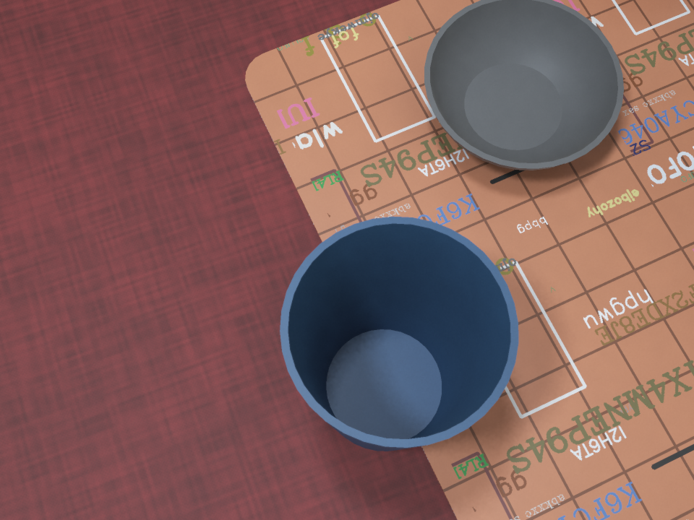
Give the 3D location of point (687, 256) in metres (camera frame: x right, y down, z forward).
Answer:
(0.177, -0.002, 0.463)

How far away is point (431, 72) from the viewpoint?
46.5cm

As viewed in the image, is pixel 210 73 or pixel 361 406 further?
pixel 210 73

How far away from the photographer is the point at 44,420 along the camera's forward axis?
0.431 m

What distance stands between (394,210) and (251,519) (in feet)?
0.564

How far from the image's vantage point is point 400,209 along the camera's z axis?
18.49 inches

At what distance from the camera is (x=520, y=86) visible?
491 millimetres

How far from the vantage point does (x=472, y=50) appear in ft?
1.603

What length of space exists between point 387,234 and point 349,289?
4.6cm

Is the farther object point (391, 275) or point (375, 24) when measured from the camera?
point (375, 24)

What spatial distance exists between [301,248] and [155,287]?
7.7cm

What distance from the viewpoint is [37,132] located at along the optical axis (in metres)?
0.483

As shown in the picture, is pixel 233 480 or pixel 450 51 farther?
pixel 450 51

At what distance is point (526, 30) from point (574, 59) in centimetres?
3.1

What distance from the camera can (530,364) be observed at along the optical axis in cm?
44.3

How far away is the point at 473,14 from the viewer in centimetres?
47.7

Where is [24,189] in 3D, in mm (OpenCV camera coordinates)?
(-171, -37, 472)
